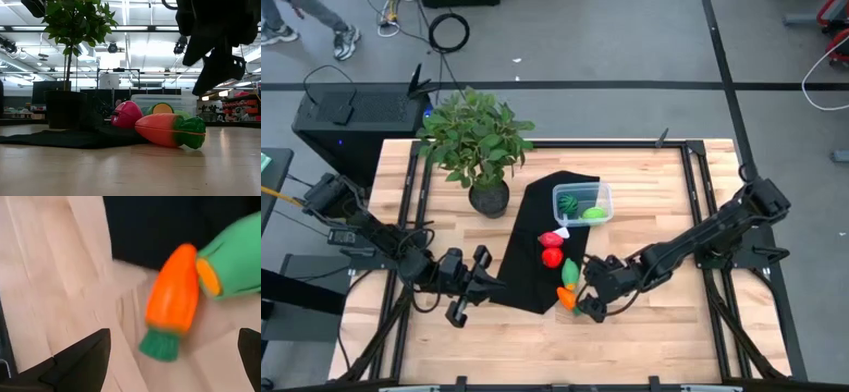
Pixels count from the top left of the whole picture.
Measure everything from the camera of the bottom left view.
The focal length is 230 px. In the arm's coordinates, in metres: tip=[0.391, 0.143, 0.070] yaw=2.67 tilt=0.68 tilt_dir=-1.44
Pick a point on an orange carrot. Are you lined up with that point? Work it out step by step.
Orange carrot: pixel (172, 298)
Where the gripper would land, going straight down: (210, 338)
Offset right in the picture ~ -0.020 m
Offset up in the picture ~ 0.028 m
Picture right, in the arm's axes = (cos(yaw), sin(yaw)) = (cos(2.67), sin(2.67)) = (-0.891, 0.454)
Picture up, in the arm's axes = (-sin(yaw), cos(yaw)) = (-0.454, -0.891)
Move = offset right * picture right + offset up * picture up = -0.020 * (-0.891, 0.454) + 0.028 * (-0.454, -0.891) = (0.005, -0.034) m
Target = tip + move = (0.391, 0.143) + (0.005, -0.034) = (0.396, 0.109) m
Length of the move = sqrt(0.005**2 + (-0.034)**2) = 0.034 m
Lined up (within 0.02 m)? 0.034 >= 0.02, so no
